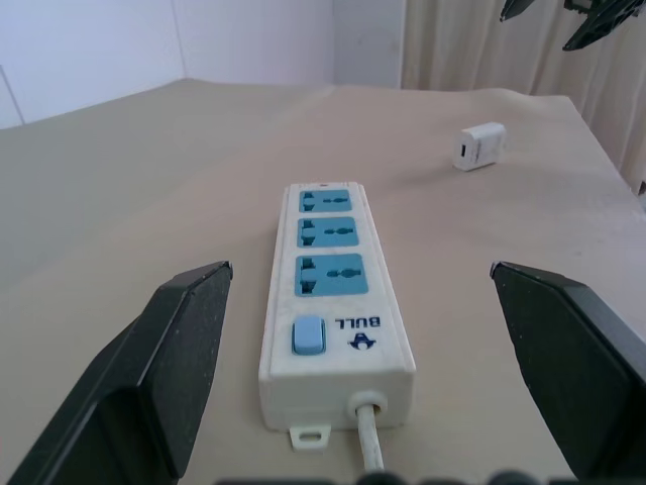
Does the photo show a blue switch? Return a boolean.
True
